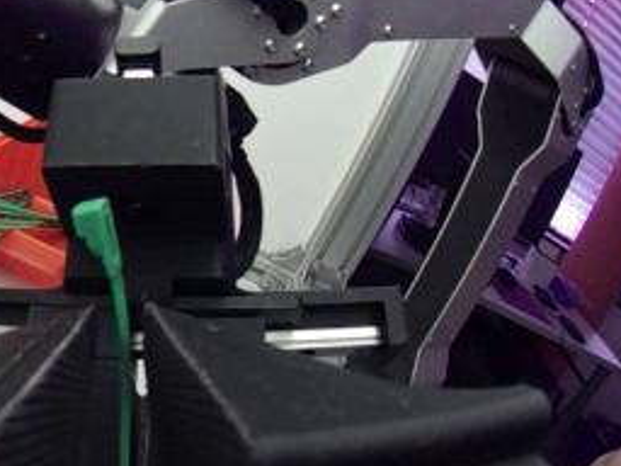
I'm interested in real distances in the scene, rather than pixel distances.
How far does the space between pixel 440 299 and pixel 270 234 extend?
44.0cm

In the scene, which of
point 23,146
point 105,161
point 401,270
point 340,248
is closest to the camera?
point 105,161

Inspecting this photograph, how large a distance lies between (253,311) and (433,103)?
657mm

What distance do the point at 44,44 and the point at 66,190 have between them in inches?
2.70

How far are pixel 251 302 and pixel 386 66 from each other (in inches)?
26.47

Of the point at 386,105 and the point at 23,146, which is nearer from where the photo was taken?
the point at 23,146

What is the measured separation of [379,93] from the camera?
0.782m

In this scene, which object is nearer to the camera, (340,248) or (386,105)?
(386,105)

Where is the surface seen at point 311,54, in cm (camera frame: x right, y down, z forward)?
(0.3, -8.3, 25.3)

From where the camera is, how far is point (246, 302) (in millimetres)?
160

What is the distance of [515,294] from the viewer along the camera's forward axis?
5.610ft

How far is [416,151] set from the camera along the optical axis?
779 mm

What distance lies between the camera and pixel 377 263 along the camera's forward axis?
1.421 metres

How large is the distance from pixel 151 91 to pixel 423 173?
1.569 m

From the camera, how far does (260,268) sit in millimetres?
820

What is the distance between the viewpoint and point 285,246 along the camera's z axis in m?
0.854

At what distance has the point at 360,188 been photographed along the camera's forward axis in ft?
2.603

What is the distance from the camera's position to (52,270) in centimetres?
48.1

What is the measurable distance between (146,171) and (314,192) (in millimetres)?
714

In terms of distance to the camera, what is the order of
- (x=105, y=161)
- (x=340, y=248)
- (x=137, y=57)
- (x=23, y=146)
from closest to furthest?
1. (x=105, y=161)
2. (x=137, y=57)
3. (x=23, y=146)
4. (x=340, y=248)

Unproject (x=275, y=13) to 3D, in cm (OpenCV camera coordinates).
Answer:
(-1.2, -9.5, 22.9)

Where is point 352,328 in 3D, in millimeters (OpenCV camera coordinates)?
(15, 30, 176)

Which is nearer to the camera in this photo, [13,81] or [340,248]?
[13,81]
